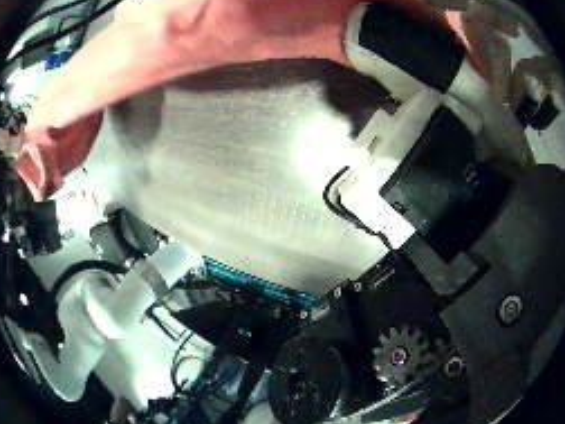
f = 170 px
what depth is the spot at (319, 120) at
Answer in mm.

128 mm

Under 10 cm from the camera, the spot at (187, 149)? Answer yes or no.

no

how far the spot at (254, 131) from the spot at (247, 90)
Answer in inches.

1.6 in

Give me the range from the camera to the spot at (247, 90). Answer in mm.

135 mm

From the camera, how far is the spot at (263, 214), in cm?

19.2 cm

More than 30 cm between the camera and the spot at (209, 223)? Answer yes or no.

no

